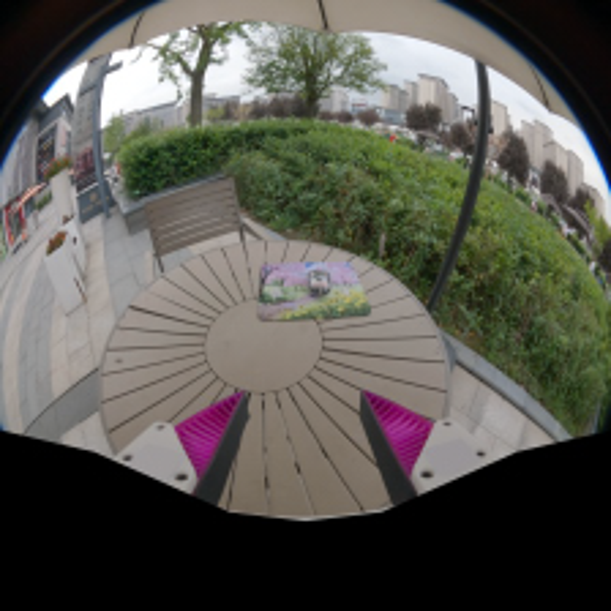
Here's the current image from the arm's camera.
In this image, the depth of the spot at column 290, row 186 is roughly 2435 millimetres.
From the camera's viewpoint, the farther of the spot at column 227, row 489 and the spot at column 440, row 454 is the spot at column 227, row 489.
Along the camera's viewing axis, the spot at column 407, row 238 is 1624 millimetres out.
From the lens, the spot at column 165, row 252 is about 1039 millimetres away.
The z-distance from the camera to the spot at column 230, row 132 is 2892 millimetres.
The distance between the lens and the spot at column 315, row 257 is 729 millimetres.
The segment joining the spot at column 227, row 489 and the spot at column 440, row 454 has a length of 351 millimetres.
